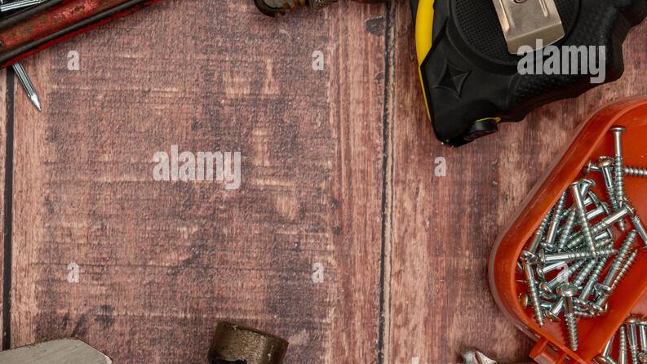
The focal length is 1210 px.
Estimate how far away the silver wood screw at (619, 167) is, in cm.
44.1
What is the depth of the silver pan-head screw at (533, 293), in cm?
44.5
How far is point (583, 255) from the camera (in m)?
0.445
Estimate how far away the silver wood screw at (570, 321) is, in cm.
44.5
